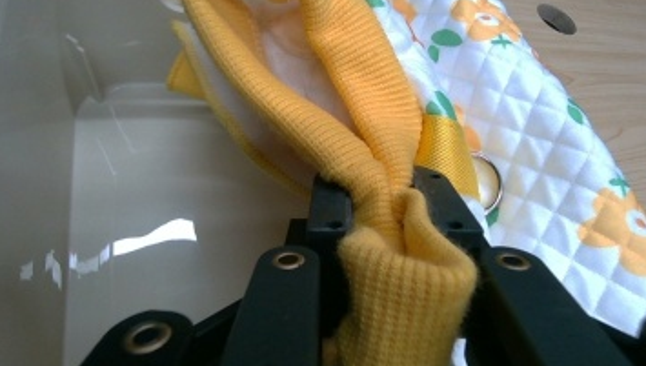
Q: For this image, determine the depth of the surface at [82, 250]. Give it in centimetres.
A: Somewhere near 17.6 cm.
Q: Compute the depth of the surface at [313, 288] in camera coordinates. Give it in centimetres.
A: About 6.5 cm from the camera.
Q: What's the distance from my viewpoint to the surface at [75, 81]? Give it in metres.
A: 0.197 m, roughly.
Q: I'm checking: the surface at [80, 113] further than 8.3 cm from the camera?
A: yes
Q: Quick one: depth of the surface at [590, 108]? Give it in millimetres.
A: Roughly 344 mm.
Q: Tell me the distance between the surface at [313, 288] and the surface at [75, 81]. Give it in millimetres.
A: It's about 191 mm.
